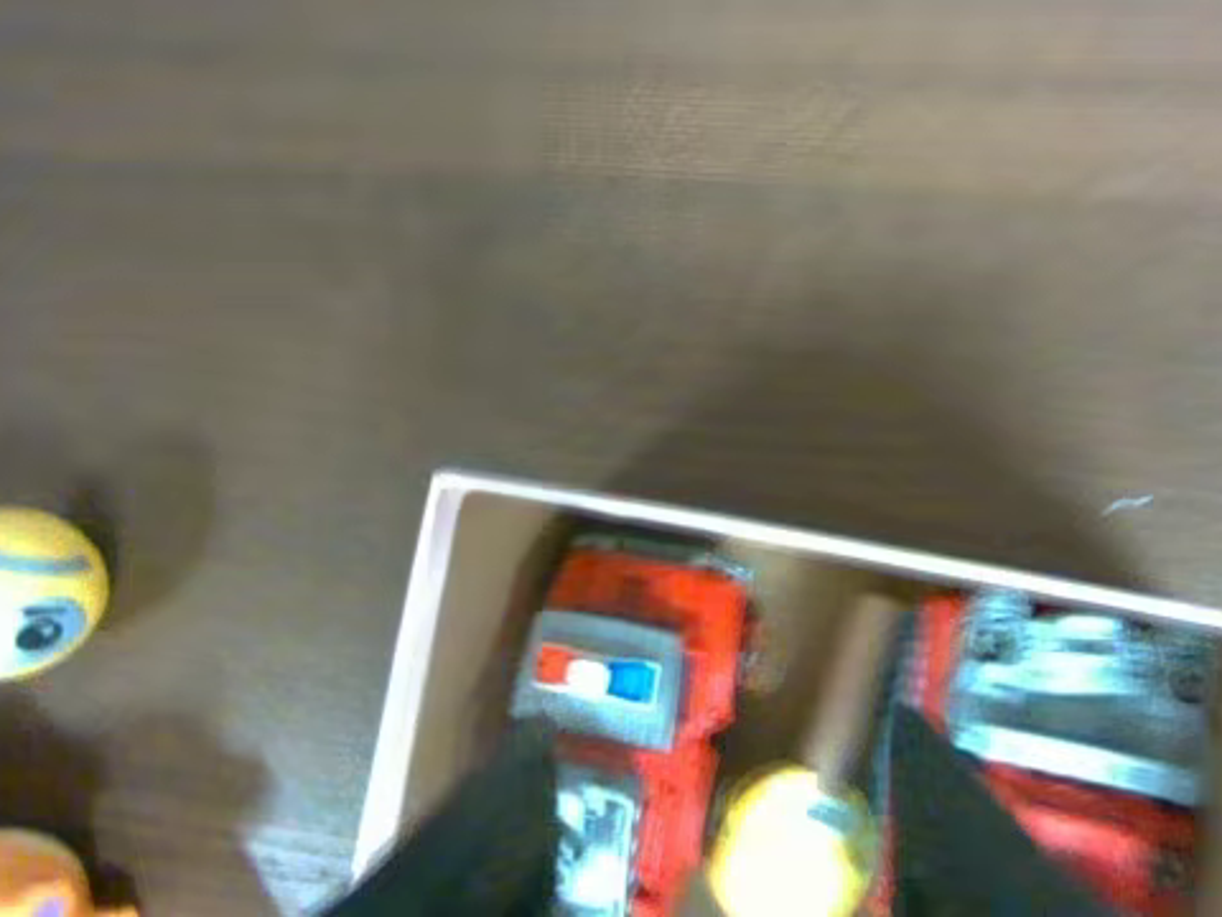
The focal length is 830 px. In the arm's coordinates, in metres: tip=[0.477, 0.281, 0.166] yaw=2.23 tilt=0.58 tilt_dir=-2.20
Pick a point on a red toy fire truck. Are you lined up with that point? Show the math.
Red toy fire truck: at (630, 673)
Going straight down, the gripper lands at: (796, 633)
Gap right in the image ≈ -0.036 m
Gap up in the image ≈ -0.005 m
Image right, in the arm's axes = (cos(yaw), sin(yaw)) = (cos(2.23), sin(2.23)) = (-0.612, 0.790)
Image up, in the arm's axes = (-sin(yaw), cos(yaw)) = (-0.790, -0.612)
Move = gap right · image right + gap up · image up = -0.036 · (-0.612, 0.790) + (-0.005) · (-0.790, -0.612) = (0.026, -0.025) m
New position = tip + move = (0.477, 0.281) + (0.026, -0.025) = (0.503, 0.256) m
Length of the move = √(0.026² + (-0.025)²) = 0.036 m
Lined up (within 0.02 m)? 0.036 ≥ 0.02, so no
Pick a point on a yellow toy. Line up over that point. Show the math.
Yellow toy: at (1, 587)
Going straight down, the gripper lands at: (796, 633)
Gap right in the image ≈ -0.255 m
Gap up in the image ≈ 0.013 m
Image right, in the arm's axes = (cos(yaw), sin(yaw)) = (cos(2.23), sin(2.23)) = (-0.612, 0.790)
Image up, in the arm's axes = (-sin(yaw), cos(yaw)) = (-0.790, -0.612)
Move = gap right · image right + gap up · image up = -0.255 · (-0.612, 0.790) + 0.013 · (-0.790, -0.612) = (0.146, -0.209) m
New position = tip + move = (0.477, 0.281) + (0.146, -0.209) = (0.623, 0.072) m
Length of the move = √(0.146² + (-0.209)²) = 0.255 m
Lined up before the move (within 0.02 m)? 0.255 ≥ 0.02, so no
